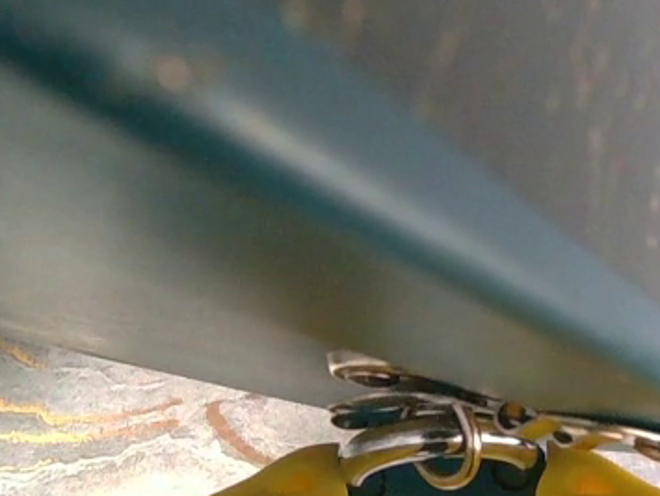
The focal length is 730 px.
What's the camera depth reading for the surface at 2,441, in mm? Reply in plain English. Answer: Estimated at 110 millimeters.
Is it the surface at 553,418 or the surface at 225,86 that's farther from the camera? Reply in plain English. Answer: The surface at 553,418 lies farther out.
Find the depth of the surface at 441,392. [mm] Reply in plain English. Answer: It's roughly 79 millimeters from the lens.
